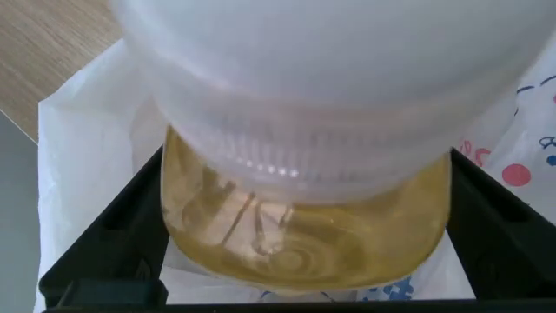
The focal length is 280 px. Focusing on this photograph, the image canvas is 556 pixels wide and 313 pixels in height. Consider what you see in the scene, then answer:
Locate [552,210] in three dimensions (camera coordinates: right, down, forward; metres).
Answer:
(0.135, 0.028, 0.138)

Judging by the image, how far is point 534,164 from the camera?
0.475ft

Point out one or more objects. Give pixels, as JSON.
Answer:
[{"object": "white bag", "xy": [78, 149]}, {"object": "bottle", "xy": [303, 216]}]

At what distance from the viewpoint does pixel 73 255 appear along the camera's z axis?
0.224ft

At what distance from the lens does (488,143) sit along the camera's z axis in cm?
16.8

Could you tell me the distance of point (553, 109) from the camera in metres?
0.143

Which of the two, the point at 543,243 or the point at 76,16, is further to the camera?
the point at 76,16

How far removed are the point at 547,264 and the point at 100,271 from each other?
10.3 centimetres

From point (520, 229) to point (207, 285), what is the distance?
0.161 meters

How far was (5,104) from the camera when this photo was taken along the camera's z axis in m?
0.246

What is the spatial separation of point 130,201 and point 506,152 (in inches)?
7.41

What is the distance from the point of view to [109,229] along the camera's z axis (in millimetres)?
77

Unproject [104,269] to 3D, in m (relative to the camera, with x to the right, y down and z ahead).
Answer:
(-0.040, 0.027, 0.065)

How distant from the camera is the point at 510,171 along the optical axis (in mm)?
153

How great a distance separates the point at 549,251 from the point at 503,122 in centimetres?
12.3

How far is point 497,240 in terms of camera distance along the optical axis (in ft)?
0.251

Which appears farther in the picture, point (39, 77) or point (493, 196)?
point (39, 77)

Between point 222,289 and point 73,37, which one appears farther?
point 73,37
